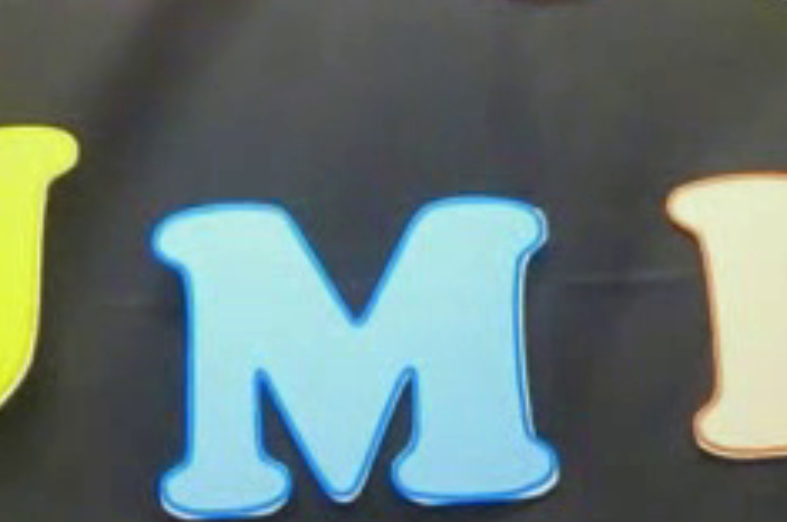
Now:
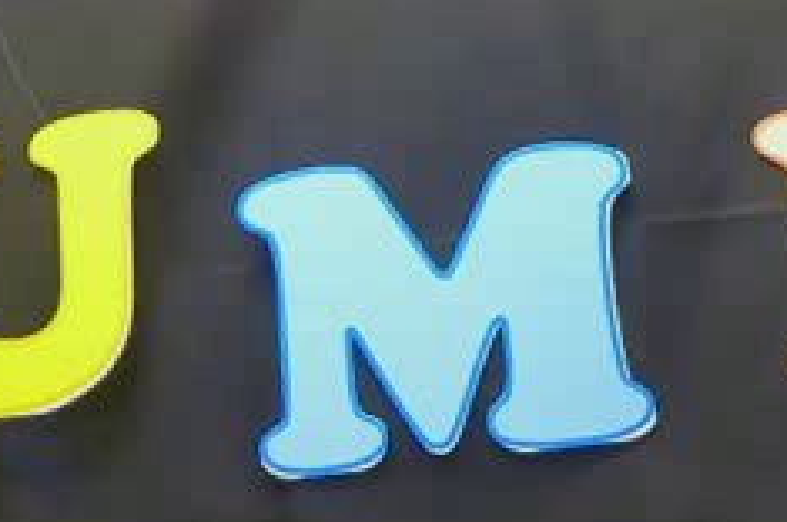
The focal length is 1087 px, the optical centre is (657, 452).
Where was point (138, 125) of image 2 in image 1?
[57, 144]
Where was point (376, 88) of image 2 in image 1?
[302, 126]
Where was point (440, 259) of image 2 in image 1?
[354, 305]
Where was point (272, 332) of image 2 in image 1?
[180, 368]
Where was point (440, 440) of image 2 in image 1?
[343, 487]
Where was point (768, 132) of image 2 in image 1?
[682, 199]
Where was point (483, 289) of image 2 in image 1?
[395, 338]
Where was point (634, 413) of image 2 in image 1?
[536, 470]
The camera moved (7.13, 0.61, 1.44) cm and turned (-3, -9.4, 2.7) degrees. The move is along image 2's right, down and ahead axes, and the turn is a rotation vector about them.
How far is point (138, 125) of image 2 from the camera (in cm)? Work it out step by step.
Same point in image 1: (57, 144)
Lens distortion: too large to triangulate
Depth by eye ≈ 91.8 cm
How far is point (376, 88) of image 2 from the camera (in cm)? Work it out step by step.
Same point in image 1: (302, 126)
Lens distortion: too large to triangulate
Depth by eye ≈ 95.5 cm
